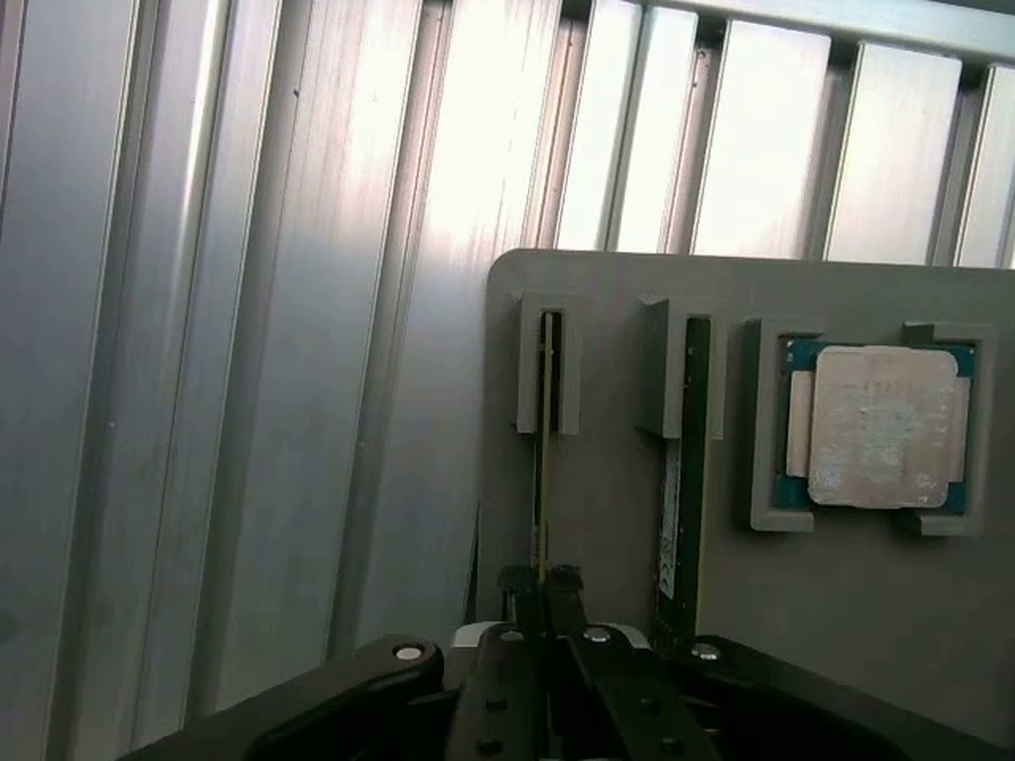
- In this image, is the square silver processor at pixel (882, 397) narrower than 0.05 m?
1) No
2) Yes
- 2)
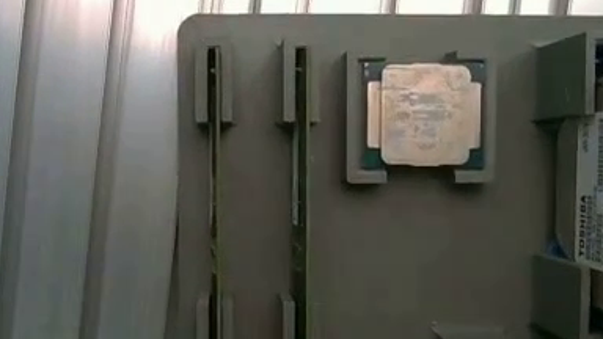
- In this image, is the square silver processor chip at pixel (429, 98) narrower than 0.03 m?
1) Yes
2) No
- 2)
